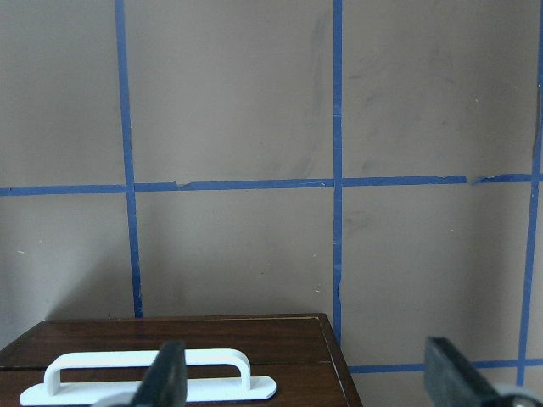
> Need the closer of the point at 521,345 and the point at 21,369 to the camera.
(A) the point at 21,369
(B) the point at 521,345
A
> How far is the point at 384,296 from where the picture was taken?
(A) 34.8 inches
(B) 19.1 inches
B
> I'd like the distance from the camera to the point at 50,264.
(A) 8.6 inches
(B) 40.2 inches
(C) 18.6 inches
C
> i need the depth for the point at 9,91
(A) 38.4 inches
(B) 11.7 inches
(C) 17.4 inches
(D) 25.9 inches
C
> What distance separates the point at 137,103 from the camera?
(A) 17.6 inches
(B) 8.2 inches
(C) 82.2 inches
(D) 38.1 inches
A
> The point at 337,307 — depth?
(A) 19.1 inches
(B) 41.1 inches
A
